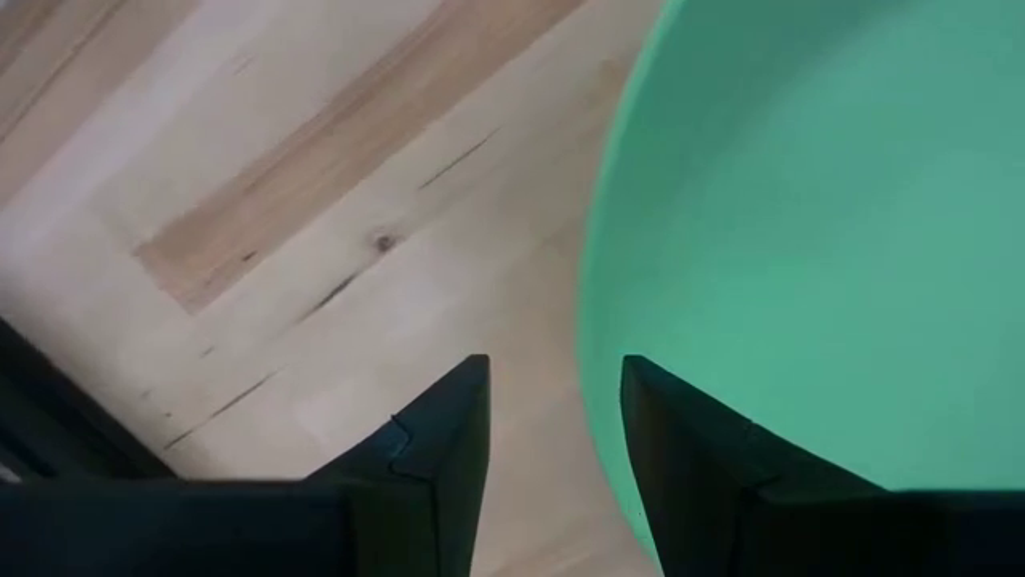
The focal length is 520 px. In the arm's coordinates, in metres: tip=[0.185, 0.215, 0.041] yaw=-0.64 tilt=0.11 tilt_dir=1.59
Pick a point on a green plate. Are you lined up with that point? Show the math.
Green plate: pixel (806, 271)
Going straight down, the gripper lands at: (561, 317)
Offset right in the picture ≈ 0.067 m
Offset up in the picture ≈ 0.015 m
Picture right, in the arm's axes = (cos(yaw), sin(yaw)) = (cos(-0.64), sin(-0.64)) = (0.802, -0.597)
Picture up, in the arm's axes = (-sin(yaw), cos(yaw)) = (0.597, 0.802)
Move = offset right × picture right + offset up × picture up = 0.067 × (0.802, -0.597) + 0.015 × (0.597, 0.802) = (0.063, -0.028) m
Target = tip + move = (0.185, 0.215) + (0.063, -0.028) = (0.248, 0.187) m
Distance to move = √(0.063² + (-0.028)²) = 0.069 m
Lined up (within 0.02 m)? 0.069 ≥ 0.02, so no
